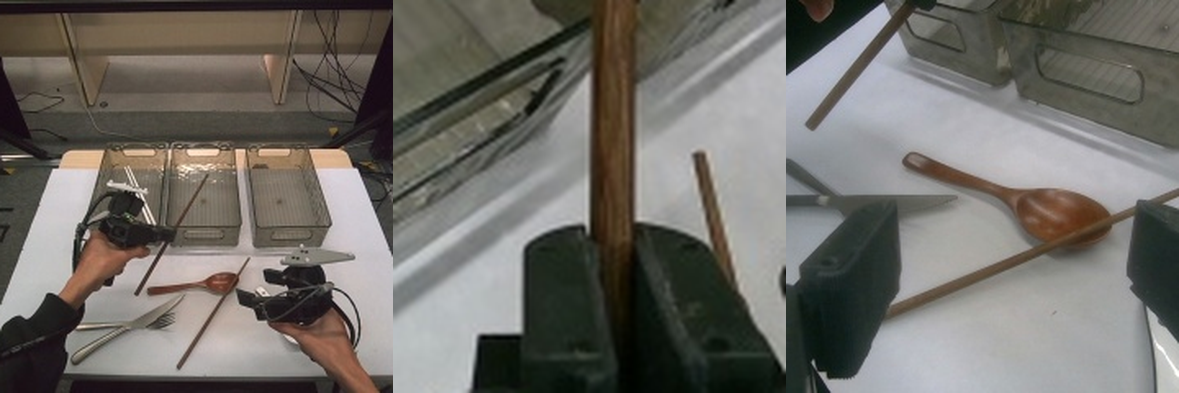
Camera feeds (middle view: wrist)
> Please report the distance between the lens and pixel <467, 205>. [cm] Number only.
25.9
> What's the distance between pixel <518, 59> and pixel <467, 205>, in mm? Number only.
77
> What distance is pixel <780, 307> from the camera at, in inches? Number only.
11.7
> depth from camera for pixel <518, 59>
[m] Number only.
0.195
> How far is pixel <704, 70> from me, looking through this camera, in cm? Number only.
34.3
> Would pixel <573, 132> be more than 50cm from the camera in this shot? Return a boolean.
False
